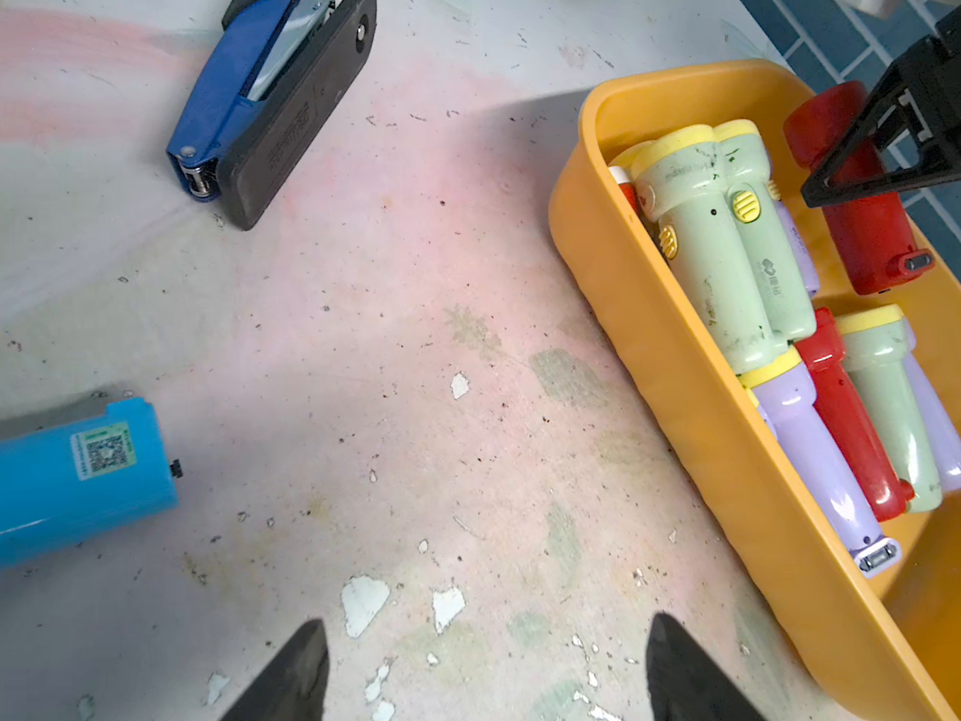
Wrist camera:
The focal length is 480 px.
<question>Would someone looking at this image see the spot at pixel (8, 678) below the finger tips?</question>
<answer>Yes.</answer>
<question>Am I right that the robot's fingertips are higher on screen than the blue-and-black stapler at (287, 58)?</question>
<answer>No.</answer>
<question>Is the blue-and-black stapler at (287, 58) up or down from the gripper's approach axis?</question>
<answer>It's up in the gripper's frame.</answer>
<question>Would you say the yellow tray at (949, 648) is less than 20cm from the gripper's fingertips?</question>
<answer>No</answer>
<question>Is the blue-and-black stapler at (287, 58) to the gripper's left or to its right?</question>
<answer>Left.</answer>
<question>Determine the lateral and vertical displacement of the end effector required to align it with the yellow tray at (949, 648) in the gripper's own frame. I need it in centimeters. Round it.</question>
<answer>Shift 26cm to the right and 17cm down.</answer>
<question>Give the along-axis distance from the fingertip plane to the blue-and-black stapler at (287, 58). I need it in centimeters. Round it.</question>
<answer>Close to 21cm.</answer>
